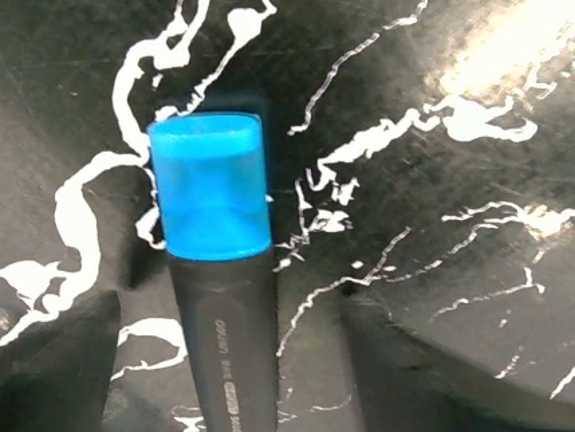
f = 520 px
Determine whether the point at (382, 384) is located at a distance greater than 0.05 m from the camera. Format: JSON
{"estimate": true}
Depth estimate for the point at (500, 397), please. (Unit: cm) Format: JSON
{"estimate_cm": 8.0}
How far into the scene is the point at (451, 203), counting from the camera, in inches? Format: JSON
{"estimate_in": 5.4}
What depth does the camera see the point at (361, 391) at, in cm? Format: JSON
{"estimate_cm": 13.2}
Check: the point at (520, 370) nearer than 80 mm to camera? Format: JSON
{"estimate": false}
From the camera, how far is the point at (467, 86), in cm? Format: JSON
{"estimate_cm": 12.5}
